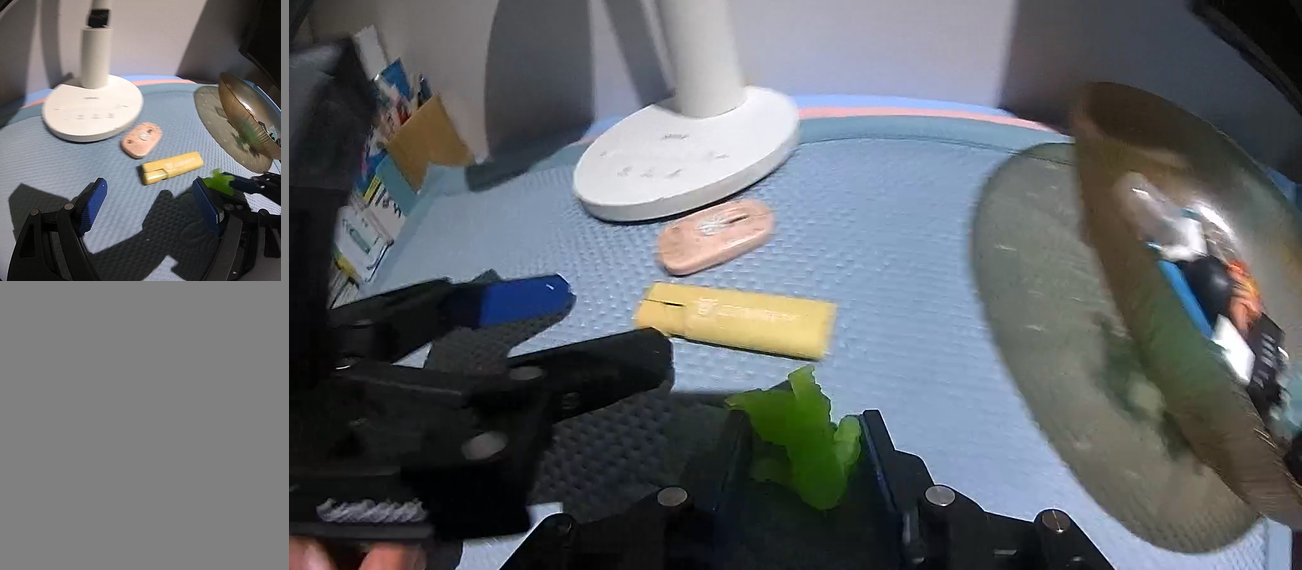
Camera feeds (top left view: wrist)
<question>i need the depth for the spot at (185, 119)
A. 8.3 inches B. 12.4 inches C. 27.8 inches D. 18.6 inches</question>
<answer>A</answer>
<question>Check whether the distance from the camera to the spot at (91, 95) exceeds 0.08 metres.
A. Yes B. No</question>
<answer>A</answer>
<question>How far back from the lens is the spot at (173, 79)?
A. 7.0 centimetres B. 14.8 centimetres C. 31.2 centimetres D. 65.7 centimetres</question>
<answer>C</answer>
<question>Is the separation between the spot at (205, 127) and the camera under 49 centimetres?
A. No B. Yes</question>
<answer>B</answer>
